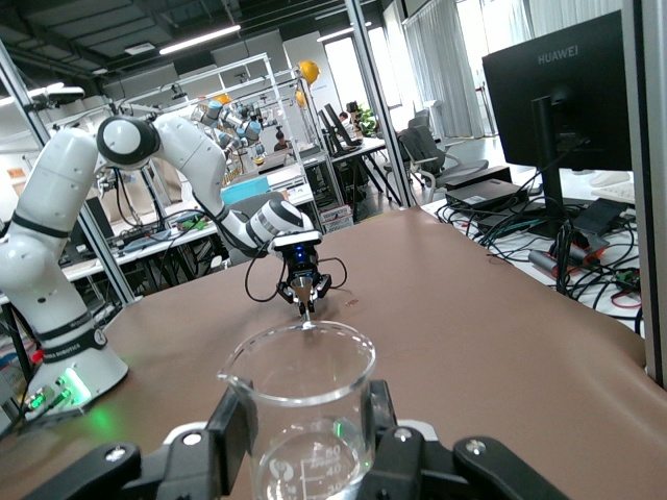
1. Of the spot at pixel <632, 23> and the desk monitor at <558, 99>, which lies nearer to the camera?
spot at pixel <632, 23>
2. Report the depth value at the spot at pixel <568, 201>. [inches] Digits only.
41.7
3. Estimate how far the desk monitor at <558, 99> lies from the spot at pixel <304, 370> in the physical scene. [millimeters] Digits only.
1008
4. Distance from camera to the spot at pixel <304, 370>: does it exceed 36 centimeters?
nope
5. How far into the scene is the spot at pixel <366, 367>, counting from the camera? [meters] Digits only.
0.150
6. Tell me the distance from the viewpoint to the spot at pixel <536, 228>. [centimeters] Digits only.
104.7
